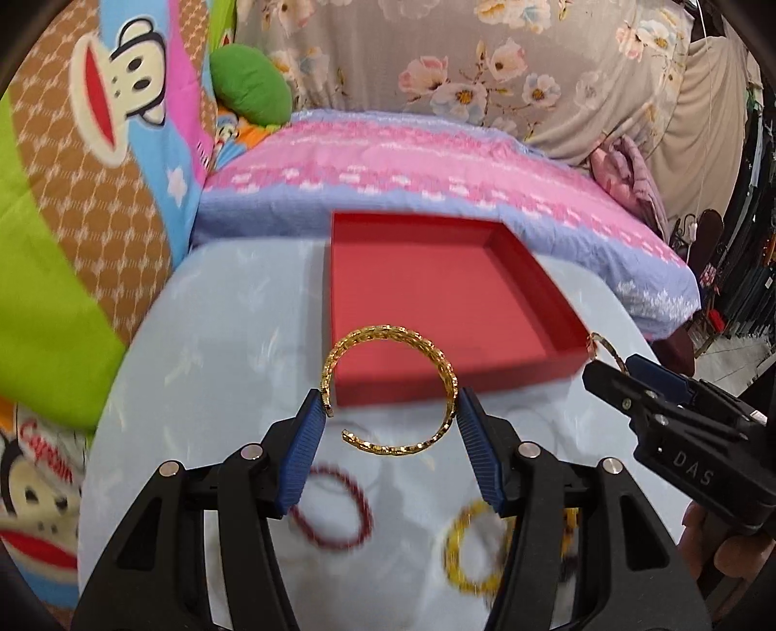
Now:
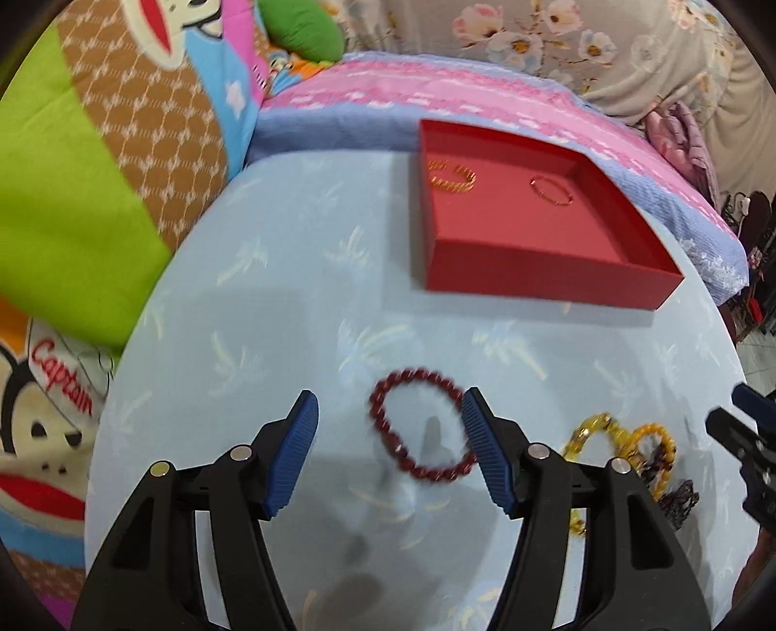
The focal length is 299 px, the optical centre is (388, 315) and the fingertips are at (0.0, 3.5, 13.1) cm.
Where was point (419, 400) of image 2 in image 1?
[324, 492]
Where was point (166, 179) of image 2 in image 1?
[116, 280]
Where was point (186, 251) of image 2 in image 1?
[138, 347]
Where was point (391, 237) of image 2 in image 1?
[308, 338]
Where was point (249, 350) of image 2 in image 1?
[192, 444]
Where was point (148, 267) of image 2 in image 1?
[108, 359]
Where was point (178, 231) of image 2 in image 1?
[131, 325]
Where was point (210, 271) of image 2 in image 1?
[159, 369]
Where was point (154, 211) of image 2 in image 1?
[109, 311]
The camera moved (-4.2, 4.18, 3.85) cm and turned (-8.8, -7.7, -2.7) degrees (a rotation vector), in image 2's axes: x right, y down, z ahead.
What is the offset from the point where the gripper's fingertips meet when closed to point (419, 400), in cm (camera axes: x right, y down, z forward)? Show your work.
Same point in image 1: (324, 492)
Lens distortion: too large to triangulate
Estimated depth ≈ 16.0 cm
Right of the camera ≈ 1.7 cm
Down from the camera ≈ 4.7 cm
Offset = (right, down, depth) - fingertips = (1.7, 4.7, 16.0) - (0.0, 3.5, 13.1) = (1.7, 1.2, 2.9) cm
Between the fingers? no
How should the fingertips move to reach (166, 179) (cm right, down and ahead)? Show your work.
Same point in image 1: (116, 280)
Lens distortion: too large to triangulate
Estimated depth ≈ 19.8 cm
Right of the camera ≈ -20.6 cm
Down from the camera ≈ -12.5 cm
Offset = (right, down, depth) - fingertips = (-20.6, -12.5, 19.8) - (0.0, 3.5, 13.1) = (-20.6, -16.0, 6.7) cm
Between the fingers? no
